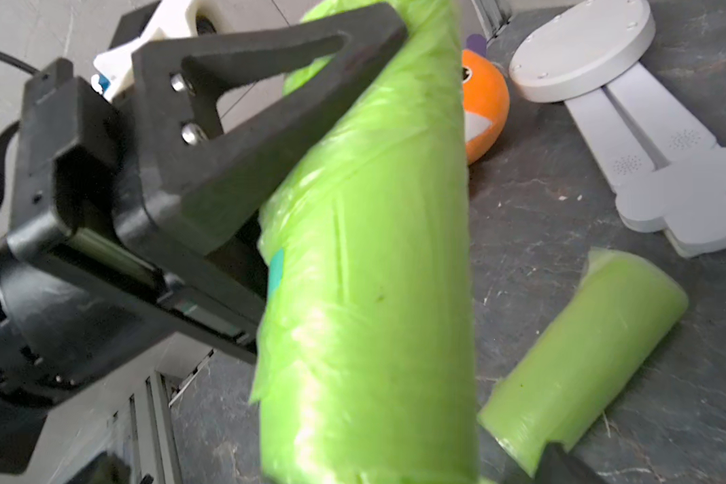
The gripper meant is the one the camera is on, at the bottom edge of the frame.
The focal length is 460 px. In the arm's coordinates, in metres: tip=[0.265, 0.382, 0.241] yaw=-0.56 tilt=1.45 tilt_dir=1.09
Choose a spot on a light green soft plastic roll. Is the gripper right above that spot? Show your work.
Light green soft plastic roll: pixel (364, 382)
Where the gripper would land: (345, 472)
Gap right in the image ≈ 0.013 m
Gap up in the image ≈ 0.008 m
Image right, in the arm's axes = (cos(yaw), sin(yaw)) = (cos(-0.56), sin(-0.56)) = (0.847, -0.531)
Image up, in the arm's axes = (-sin(yaw), cos(yaw)) = (0.531, 0.847)
Move = gap right · image right + gap up · image up = 0.013 · (0.847, -0.531) + 0.008 · (0.531, 0.847) = (0.015, 0.000) m
Target = tip + move = (0.265, 0.382) + (0.015, 0.000) = (0.280, 0.382) m
Distance to move = √(0.015² + 0.000²) = 0.015 m
Lined up (within 0.02 m)? 0.015 < 0.02, so yes
